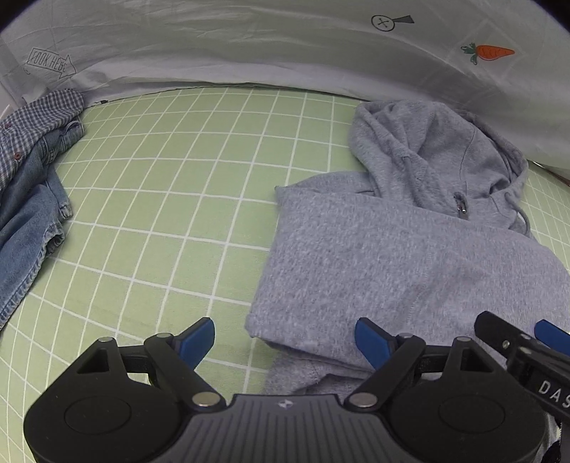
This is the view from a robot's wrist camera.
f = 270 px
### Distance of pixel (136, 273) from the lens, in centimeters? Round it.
20 cm

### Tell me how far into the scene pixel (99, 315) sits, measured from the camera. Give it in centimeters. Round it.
19 cm

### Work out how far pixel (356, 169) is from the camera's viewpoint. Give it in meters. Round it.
0.25 m

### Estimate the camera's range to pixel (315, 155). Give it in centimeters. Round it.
26 cm

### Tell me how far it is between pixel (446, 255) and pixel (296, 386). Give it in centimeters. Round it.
15 cm

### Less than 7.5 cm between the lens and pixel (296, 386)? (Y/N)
N

